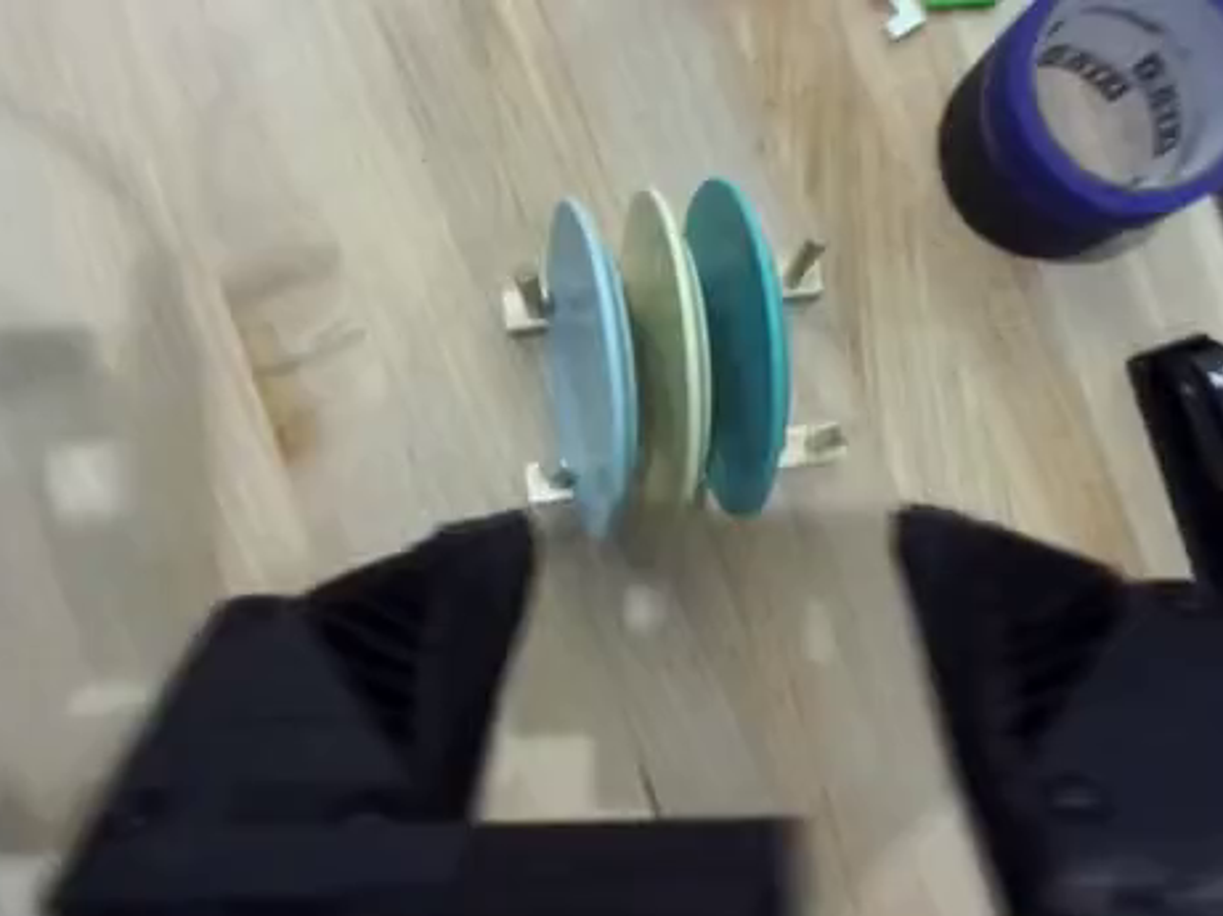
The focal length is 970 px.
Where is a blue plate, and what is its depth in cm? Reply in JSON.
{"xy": [725, 237], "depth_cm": 29.9}
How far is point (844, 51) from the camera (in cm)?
41.0
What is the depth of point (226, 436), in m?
0.376
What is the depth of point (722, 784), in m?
0.391
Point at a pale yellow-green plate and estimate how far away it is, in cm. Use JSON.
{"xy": [659, 277], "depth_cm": 29.8}
